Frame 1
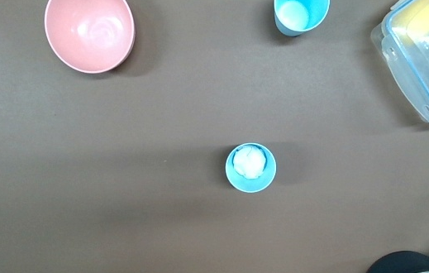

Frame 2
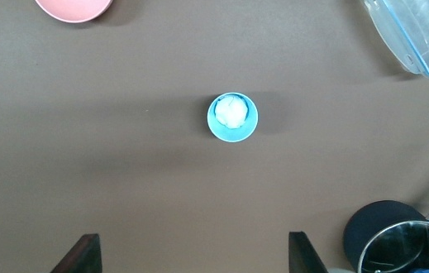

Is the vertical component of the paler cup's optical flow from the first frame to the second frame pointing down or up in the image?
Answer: up
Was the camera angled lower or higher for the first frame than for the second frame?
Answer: higher
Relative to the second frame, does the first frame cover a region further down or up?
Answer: up
